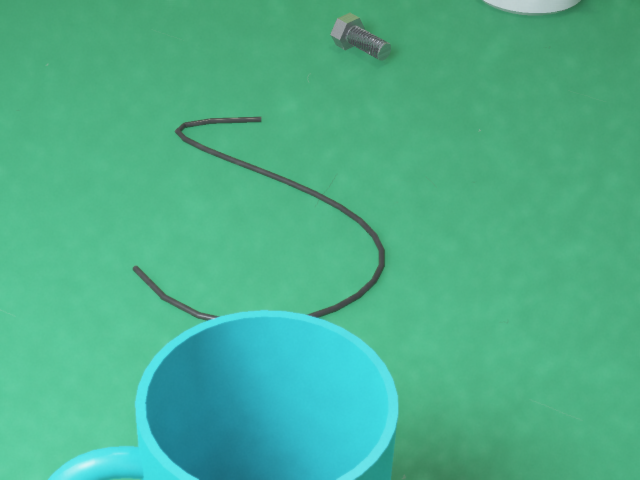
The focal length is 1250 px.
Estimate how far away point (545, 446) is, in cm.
52.0
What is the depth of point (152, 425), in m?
0.408
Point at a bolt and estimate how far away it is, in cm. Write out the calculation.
Pixel: (358, 37)
Edge pixels: (334, 24), (389, 52)
Size in pixels = √((389 - 334)² + (52 - 24)²) = 62 px
Physical size ≈ 3.9 cm
Depth = focal length · physical size / size in pixels = 1250 · 3.9 / 62 = 78.6 cm
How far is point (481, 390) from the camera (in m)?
0.544
